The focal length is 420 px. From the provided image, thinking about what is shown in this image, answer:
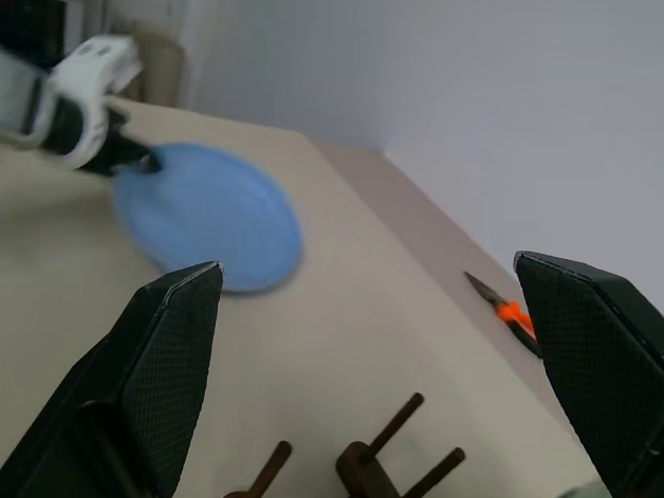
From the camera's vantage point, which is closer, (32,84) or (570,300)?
(570,300)

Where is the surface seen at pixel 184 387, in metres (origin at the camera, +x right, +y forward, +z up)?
(-0.027, 0.076, -0.025)

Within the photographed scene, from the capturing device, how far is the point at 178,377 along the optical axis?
7.3 cm

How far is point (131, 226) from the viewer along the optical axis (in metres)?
0.375

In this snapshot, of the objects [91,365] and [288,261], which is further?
[288,261]

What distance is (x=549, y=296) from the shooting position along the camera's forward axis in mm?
87

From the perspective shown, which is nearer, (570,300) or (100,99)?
(570,300)

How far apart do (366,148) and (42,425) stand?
2.877 ft

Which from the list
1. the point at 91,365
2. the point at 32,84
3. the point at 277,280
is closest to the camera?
the point at 91,365

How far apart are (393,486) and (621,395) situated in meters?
0.256

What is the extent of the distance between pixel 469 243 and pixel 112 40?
59.2 centimetres

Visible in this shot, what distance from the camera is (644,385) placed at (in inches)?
2.48

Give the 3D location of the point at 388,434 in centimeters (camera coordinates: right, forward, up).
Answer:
(3.6, 26.7, -11.9)

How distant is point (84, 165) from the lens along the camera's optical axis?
334 mm

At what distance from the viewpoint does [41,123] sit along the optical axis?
278mm

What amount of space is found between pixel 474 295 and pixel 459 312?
63 millimetres

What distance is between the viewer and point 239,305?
37.9 cm

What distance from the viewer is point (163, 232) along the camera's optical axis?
399 mm

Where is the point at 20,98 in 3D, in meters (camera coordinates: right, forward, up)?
(-0.199, 0.261, 0.096)

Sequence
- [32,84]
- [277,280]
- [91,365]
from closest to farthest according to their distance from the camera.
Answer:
[91,365]
[32,84]
[277,280]

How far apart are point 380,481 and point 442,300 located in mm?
291

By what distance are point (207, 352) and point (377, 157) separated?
0.817 meters

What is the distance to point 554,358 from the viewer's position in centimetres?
8.6
